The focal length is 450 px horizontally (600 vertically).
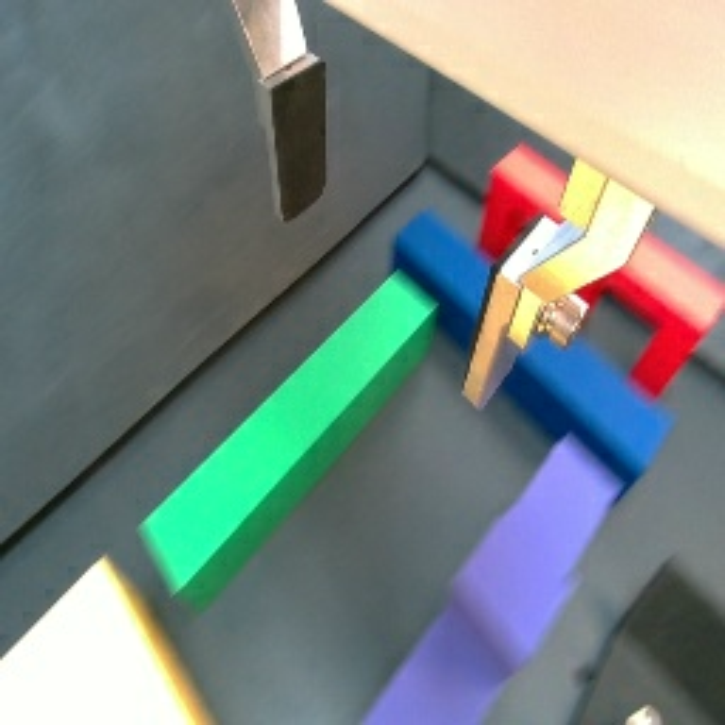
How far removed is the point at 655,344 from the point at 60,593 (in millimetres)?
379

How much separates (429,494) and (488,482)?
39mm

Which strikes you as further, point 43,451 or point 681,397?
point 681,397

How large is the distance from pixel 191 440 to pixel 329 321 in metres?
0.12

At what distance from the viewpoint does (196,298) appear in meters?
0.31

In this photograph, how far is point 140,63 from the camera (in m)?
0.29

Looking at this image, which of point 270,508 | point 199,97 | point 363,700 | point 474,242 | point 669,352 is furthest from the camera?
point 474,242

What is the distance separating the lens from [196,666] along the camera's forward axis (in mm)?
235

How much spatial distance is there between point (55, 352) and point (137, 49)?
0.15m

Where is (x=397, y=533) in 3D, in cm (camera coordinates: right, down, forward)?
(2.7, 7.6, 26.8)

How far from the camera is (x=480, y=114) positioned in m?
0.39

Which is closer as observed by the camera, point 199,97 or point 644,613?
point 644,613

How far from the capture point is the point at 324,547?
26.4cm

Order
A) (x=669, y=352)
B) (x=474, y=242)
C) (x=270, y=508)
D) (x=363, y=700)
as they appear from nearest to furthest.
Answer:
1. (x=363, y=700)
2. (x=270, y=508)
3. (x=669, y=352)
4. (x=474, y=242)

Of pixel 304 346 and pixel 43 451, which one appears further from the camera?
pixel 304 346

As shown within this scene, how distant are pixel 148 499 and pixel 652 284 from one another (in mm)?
330

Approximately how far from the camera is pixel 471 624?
0.17 meters

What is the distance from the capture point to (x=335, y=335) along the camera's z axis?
0.29 m

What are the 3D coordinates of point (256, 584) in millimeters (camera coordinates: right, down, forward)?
(-56, 95, 255)

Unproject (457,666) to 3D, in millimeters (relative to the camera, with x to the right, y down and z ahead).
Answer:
(41, 90, 175)

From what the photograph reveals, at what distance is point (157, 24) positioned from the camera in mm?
291

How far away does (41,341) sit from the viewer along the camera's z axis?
0.26 m

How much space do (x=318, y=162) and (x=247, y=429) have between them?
14.8cm
